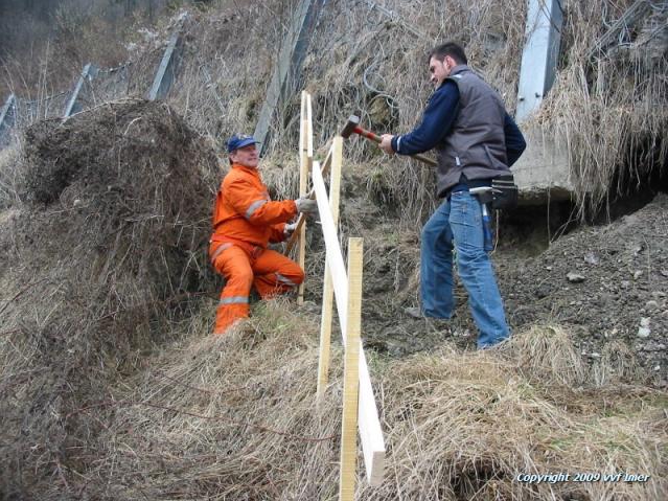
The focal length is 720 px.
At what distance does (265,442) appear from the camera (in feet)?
11.0

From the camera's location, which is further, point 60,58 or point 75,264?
point 60,58

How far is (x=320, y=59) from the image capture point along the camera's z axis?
7420 mm

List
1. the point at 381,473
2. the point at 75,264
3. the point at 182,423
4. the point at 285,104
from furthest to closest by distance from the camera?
the point at 285,104
the point at 75,264
the point at 182,423
the point at 381,473

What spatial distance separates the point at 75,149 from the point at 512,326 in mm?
3279

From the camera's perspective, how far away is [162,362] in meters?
4.52

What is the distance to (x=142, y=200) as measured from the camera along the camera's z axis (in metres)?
5.04

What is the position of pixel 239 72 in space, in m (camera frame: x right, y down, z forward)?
(-1.07, -2.02, 8.14)

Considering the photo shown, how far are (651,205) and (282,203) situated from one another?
2.59m

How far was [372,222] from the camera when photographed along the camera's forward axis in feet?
19.3

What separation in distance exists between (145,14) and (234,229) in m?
9.90

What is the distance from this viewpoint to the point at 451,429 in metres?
3.03

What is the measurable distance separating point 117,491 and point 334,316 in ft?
6.62

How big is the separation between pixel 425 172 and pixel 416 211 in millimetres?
329

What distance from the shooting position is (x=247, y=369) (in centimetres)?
408

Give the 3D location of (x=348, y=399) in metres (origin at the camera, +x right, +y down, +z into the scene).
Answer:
(0.05, 0.47, 2.26)

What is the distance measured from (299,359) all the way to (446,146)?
1.55 m

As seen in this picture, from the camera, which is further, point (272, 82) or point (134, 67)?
point (134, 67)

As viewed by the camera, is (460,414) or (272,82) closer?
(460,414)

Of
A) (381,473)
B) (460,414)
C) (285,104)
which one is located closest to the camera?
(381,473)

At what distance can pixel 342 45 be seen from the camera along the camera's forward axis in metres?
7.38

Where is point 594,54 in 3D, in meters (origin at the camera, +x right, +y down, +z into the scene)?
(2.00, -1.50, 5.50)

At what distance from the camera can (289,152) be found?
6663mm
